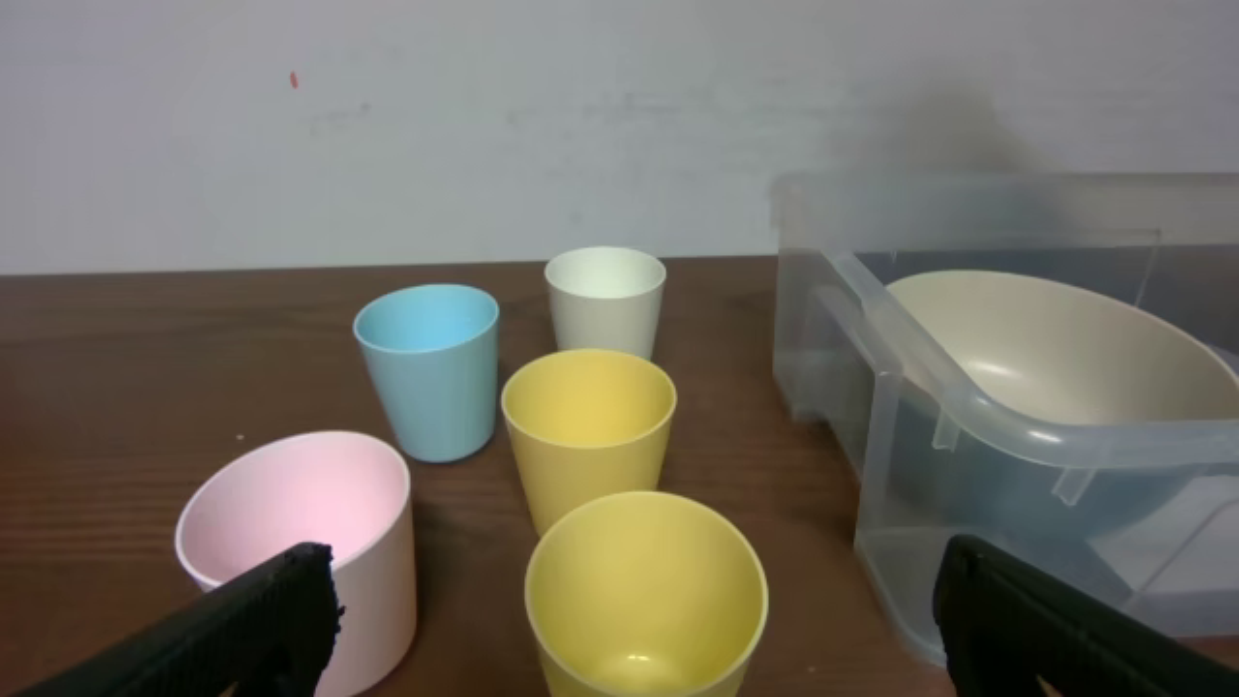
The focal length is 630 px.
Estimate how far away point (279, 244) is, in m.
0.570
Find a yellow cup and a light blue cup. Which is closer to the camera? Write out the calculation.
Yellow cup: at (587, 399), depth ≈ 31.8 cm
Light blue cup: at (428, 328), depth ≈ 36.5 cm
Comparison: 31.8 < 36.5
Answer: yellow cup
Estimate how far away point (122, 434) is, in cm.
37.5
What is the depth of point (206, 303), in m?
0.520
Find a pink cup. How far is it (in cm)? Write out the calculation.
Location: (320, 486)
Edge pixels: (236, 461), (413, 626)
Size in pixels = √((413 − 236)² + (626 − 461)²) = 242 px
Real size ≈ 9.5 cm
Depth = focal length × real size ÷ size in pixels = 630 × 9.5 ÷ 242 = 24.7 cm
